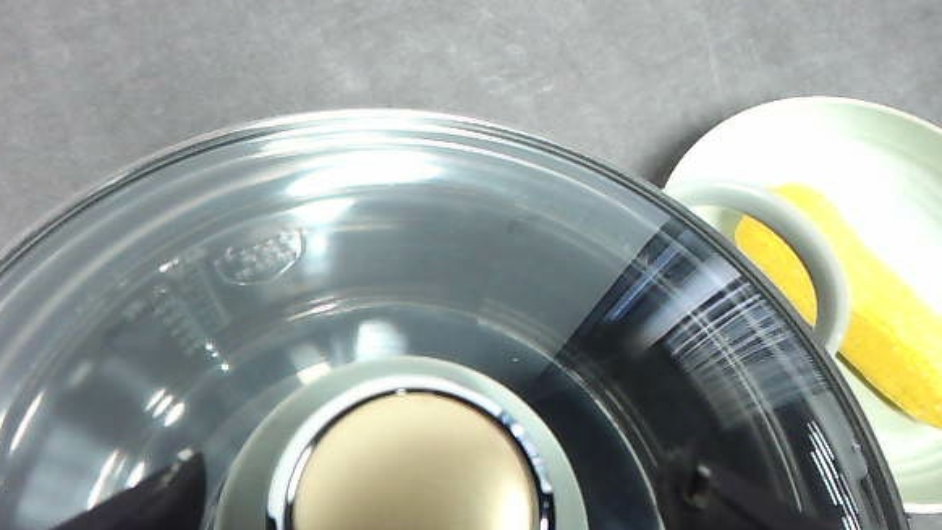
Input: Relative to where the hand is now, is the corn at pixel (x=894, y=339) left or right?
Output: Right, I think.
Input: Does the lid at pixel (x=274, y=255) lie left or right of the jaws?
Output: That's left.
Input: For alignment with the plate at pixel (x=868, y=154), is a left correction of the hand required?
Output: No.
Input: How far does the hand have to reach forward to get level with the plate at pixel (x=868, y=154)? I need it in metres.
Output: 0.286m ahead.
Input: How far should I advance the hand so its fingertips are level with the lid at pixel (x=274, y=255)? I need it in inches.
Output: The lid at pixel (x=274, y=255): 3.1in.
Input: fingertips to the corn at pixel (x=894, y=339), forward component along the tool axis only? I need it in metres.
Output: Roughly 0.194m.
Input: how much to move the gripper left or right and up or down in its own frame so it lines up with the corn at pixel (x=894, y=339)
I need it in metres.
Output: Move 0.206m right and 0.051m down.
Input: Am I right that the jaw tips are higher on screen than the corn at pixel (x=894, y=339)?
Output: No.
